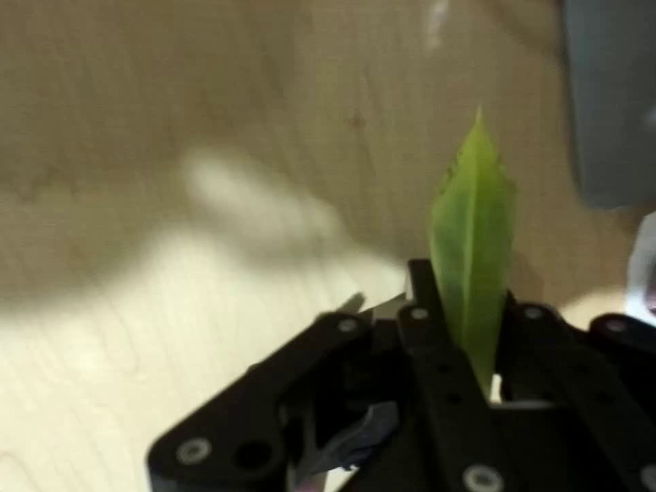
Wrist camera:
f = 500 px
Question: Need to know how much deeper the spot at 575,29 is than the spot at 616,456. (in metres)
Answer: about 0.165 m

Question: Could you check which is nearer to the camera, the spot at 524,380 or the spot at 605,118?
Answer: the spot at 524,380

Question: Identify the one closer to the camera: the spot at 371,65 or the sachet at 473,225.
Answer: the sachet at 473,225

